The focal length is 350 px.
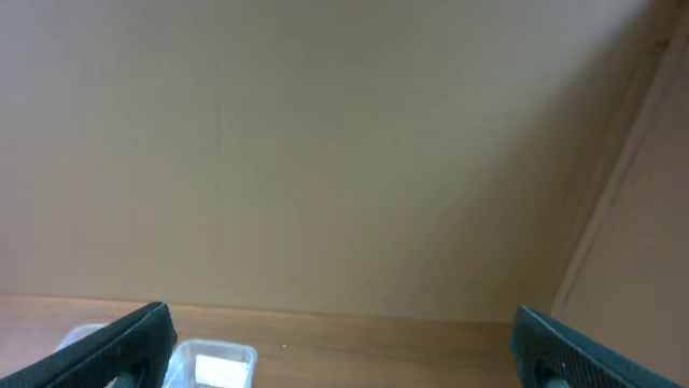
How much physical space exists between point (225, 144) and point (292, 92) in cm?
16.3

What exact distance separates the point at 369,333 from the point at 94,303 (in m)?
0.64

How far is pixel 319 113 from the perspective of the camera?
63.2 cm

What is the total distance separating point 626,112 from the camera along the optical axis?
623 mm

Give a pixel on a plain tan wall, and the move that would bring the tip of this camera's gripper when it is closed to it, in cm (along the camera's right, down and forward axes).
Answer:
(323, 140), offset (-3.3, -13.2, 55.8)

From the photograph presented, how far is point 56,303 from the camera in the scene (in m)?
0.79

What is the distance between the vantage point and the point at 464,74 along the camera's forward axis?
0.61 metres

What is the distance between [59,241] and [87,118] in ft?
0.97

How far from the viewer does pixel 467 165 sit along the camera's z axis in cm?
67.4

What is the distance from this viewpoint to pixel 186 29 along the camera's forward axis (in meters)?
0.58

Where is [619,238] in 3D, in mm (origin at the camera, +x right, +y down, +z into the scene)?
(517, 85, 642)

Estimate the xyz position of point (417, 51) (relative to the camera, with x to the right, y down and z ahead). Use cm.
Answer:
(12.9, -24.0, 59.0)

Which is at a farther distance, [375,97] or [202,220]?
[202,220]

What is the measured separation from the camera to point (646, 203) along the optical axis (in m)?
0.59

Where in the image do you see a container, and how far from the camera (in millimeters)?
[215, 361], 592 millimeters

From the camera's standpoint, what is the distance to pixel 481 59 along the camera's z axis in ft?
1.96

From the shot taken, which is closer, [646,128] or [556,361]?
[556,361]

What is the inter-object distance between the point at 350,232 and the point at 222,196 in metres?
0.27
